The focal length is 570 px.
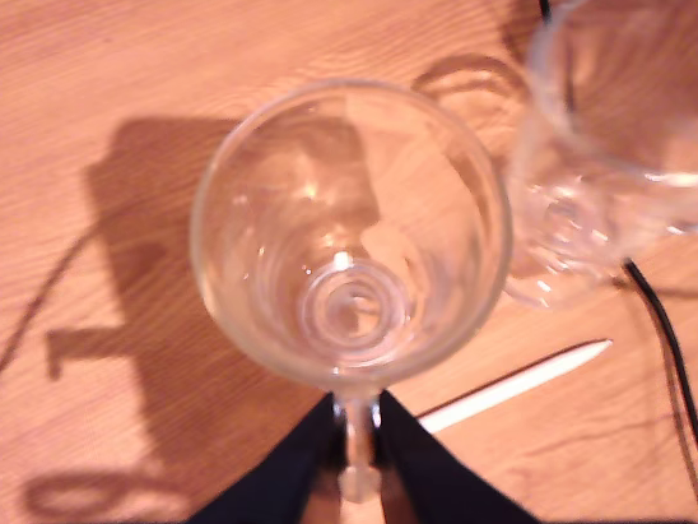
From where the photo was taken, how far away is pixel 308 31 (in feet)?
0.953

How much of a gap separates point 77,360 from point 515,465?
0.203m

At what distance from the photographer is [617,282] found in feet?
0.946

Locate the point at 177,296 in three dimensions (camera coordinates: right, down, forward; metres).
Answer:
(-0.077, 0.016, 0.259)

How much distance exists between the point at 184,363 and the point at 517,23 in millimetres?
239

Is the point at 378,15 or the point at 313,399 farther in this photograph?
the point at 378,15

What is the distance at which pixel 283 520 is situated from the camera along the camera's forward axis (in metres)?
0.078

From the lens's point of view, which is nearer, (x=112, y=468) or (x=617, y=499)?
(x=112, y=468)

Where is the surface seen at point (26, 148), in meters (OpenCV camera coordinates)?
(-0.145, -0.051, 0.262)

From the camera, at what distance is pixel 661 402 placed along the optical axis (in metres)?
0.281

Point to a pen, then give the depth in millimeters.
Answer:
[513,386], 270 millimeters

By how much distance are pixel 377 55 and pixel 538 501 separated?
0.749 feet

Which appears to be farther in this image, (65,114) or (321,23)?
(321,23)

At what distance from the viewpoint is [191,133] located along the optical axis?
0.273 meters

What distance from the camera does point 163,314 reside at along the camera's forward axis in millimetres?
257

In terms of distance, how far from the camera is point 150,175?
0.268 m

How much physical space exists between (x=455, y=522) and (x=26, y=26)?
0.293 m

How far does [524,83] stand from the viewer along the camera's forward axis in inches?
11.86

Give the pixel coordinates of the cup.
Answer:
[348, 233]
